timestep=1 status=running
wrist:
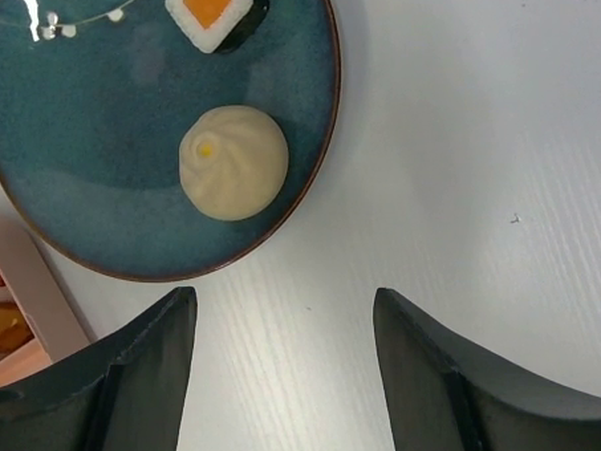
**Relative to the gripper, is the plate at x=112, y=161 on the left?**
Yes.

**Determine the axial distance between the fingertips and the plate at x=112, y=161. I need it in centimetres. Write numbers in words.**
Fifteen centimetres.

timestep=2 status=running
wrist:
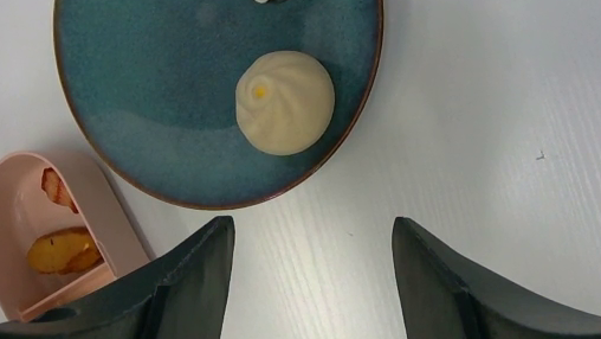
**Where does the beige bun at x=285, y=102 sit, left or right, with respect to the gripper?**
Left.

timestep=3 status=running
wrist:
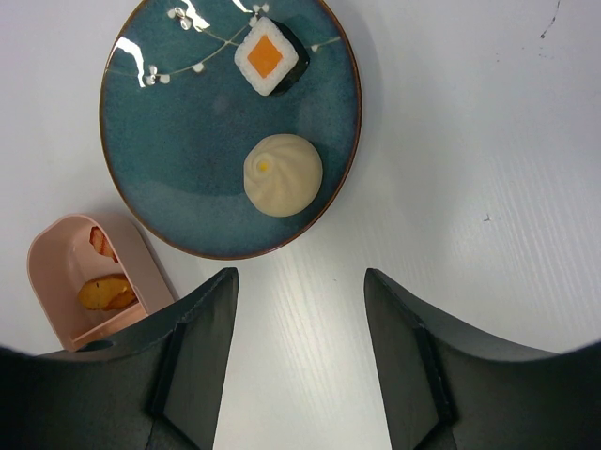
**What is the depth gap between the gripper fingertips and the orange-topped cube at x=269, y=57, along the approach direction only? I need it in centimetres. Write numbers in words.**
Seventeen centimetres.

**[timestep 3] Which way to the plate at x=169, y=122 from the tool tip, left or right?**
Left.

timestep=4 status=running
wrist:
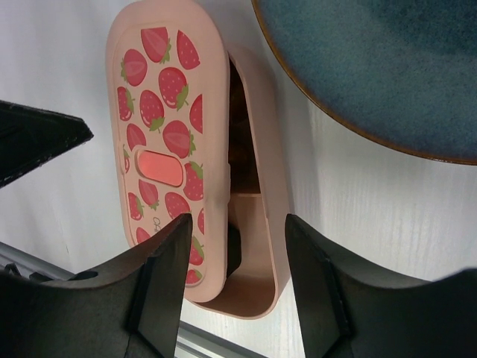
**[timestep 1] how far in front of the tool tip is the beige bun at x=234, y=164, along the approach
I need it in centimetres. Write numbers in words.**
Ten centimetres.

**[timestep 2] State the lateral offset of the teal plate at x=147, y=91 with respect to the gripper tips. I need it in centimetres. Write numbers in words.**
Left: eleven centimetres.

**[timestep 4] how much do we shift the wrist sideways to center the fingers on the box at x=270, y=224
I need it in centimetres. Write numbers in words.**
Right: two centimetres.

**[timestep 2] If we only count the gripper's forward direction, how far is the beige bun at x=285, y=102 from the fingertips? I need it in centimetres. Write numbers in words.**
Ten centimetres.

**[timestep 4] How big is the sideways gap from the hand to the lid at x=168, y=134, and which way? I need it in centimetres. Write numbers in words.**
Left: four centimetres.

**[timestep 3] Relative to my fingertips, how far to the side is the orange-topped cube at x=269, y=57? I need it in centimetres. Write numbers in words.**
Left: two centimetres.

